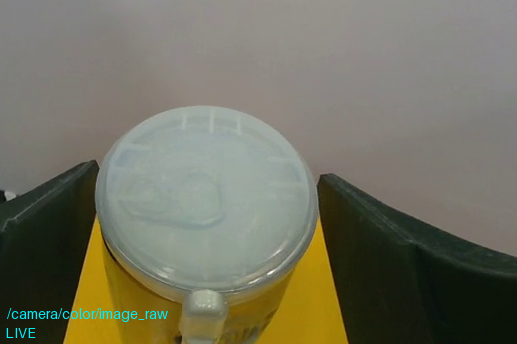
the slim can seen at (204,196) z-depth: 0.113m
